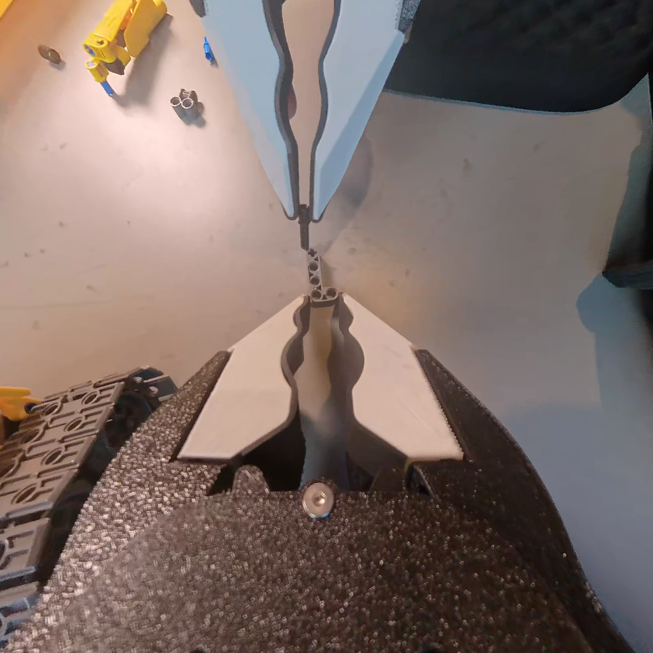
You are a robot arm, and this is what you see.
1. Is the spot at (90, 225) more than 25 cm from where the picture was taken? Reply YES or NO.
NO
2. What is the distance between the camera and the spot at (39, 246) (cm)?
About 16.7 cm
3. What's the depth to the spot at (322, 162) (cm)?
About 10.3 cm
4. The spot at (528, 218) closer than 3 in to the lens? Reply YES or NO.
NO
